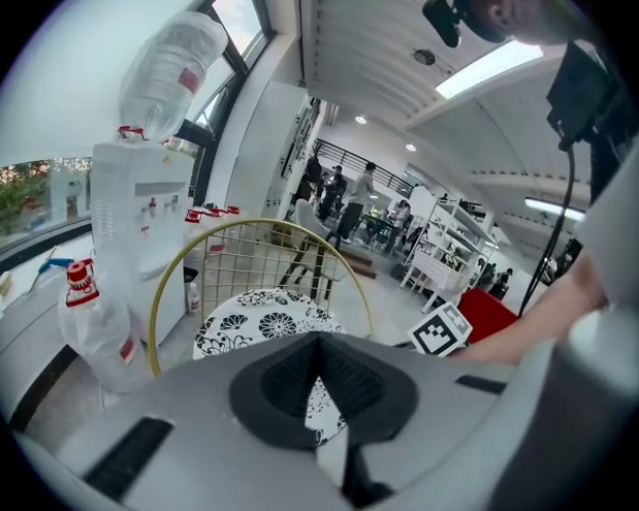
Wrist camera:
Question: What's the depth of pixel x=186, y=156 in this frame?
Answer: 1.4 ft

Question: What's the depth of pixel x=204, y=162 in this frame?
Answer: 4.1 ft

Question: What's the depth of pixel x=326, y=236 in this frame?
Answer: 4.5 ft

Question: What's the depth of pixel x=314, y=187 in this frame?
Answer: 10.3 ft

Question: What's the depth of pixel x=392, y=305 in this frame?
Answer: 6.4 ft

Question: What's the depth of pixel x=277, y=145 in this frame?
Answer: 4.2 ft

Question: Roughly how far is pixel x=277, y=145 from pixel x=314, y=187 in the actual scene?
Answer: 6.3 ft

